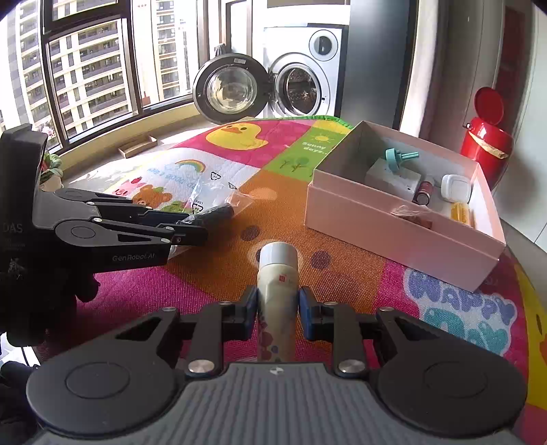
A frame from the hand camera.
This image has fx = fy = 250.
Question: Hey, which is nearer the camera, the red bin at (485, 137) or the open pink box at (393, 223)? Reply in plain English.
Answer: It's the open pink box.

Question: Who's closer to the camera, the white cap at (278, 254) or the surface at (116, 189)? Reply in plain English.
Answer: The closer one is the white cap at (278, 254).

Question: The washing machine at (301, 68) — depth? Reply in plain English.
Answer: It's about 126.0 centimetres away.

